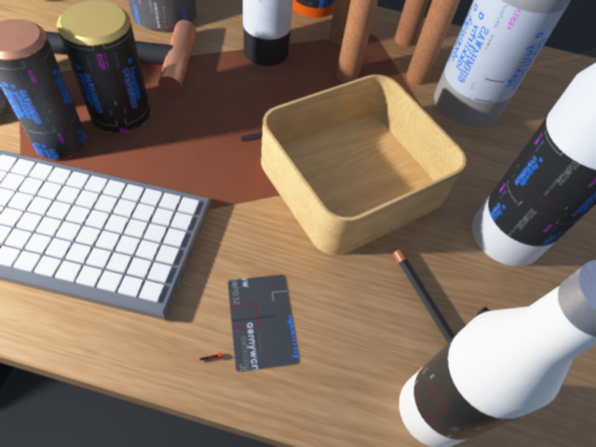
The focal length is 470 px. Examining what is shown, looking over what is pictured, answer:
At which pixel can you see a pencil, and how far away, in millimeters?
(424, 295), 442 millimeters

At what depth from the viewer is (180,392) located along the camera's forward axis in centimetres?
38.4

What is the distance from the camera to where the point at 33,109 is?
437 millimetres

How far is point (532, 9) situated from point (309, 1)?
313mm

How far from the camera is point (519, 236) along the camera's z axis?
0.443m

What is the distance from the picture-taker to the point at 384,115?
22.20 inches

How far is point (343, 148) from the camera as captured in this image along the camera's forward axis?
544mm

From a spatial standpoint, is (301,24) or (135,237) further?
(301,24)

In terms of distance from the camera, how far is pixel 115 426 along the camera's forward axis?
1.124 metres

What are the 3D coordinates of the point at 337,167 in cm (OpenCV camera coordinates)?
(4.4, -6.3, 52.7)

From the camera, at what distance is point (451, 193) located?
527mm

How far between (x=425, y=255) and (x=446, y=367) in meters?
0.189

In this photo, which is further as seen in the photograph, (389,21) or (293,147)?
(389,21)

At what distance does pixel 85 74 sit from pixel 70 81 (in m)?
0.129

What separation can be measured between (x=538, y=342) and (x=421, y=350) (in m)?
0.197

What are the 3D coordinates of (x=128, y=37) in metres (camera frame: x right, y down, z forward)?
(-0.161, -0.177, 0.451)

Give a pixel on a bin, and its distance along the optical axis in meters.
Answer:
(358,161), 0.535 meters

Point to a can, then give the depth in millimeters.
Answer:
[38, 90], 424 millimeters

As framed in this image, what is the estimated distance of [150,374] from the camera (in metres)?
0.389

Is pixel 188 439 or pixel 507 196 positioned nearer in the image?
pixel 507 196
